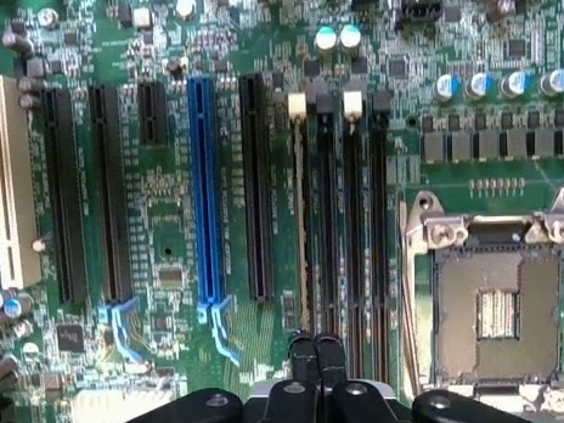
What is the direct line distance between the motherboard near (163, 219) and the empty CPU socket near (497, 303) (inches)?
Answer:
5.6
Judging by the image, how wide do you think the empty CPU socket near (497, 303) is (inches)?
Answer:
1.9
